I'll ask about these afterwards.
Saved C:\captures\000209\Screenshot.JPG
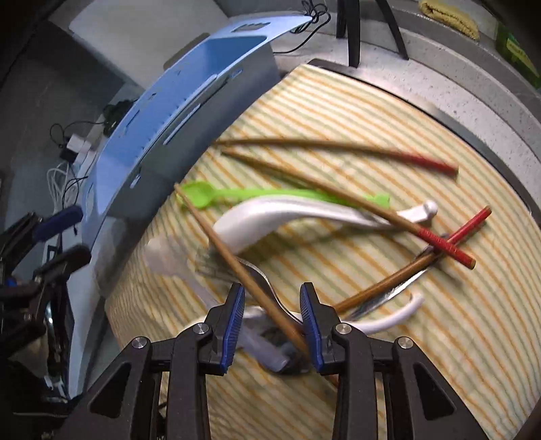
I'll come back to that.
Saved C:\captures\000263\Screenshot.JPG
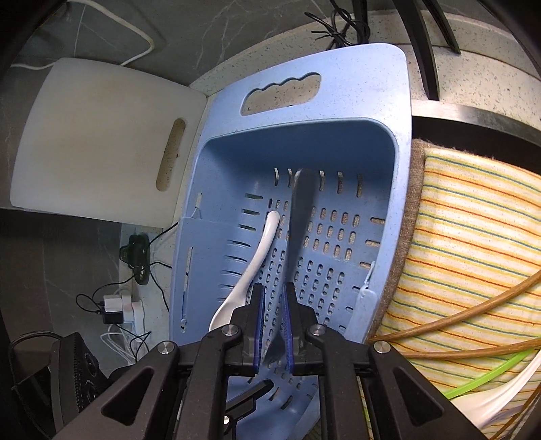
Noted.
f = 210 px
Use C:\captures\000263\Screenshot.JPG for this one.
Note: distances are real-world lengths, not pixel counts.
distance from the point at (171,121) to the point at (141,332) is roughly 0.544 m
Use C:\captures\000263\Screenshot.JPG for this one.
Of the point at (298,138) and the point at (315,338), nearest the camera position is the point at (315,338).
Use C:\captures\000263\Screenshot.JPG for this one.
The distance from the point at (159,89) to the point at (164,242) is 0.299 m.
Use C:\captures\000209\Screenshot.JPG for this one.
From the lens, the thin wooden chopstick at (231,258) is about 0.123 m away.
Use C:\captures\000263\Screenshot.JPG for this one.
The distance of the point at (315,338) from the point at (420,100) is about 0.209 m.
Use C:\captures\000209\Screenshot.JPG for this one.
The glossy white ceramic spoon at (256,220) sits 0.123 m from the camera.
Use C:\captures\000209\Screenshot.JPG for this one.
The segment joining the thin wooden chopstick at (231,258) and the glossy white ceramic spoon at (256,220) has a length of 0.027 m.
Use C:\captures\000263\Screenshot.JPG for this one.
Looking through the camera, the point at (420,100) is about 0.125 m away.
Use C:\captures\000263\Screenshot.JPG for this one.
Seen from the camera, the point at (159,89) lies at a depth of 0.267 m.
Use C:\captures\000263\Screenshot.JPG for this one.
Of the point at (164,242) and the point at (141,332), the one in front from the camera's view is the point at (164,242).
